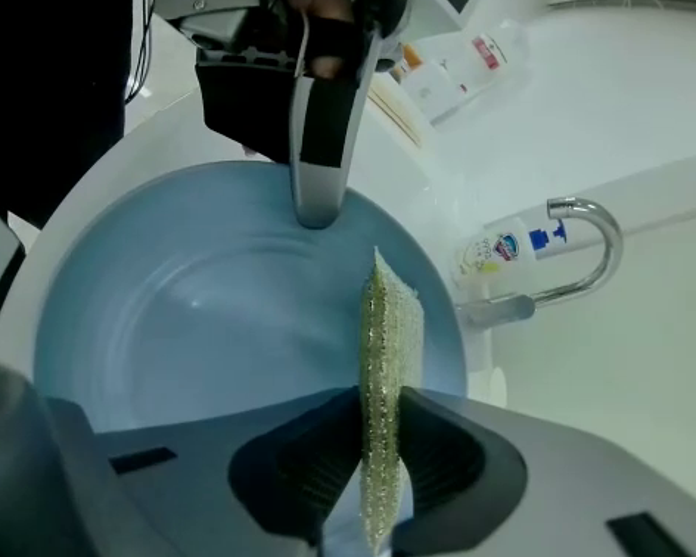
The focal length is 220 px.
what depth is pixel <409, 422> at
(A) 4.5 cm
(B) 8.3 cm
B
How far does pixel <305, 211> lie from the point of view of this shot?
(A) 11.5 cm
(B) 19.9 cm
A
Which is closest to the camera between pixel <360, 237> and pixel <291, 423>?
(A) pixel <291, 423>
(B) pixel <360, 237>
A
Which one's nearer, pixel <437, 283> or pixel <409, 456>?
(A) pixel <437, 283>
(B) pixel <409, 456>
B
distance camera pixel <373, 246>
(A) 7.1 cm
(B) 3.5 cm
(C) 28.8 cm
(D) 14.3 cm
D
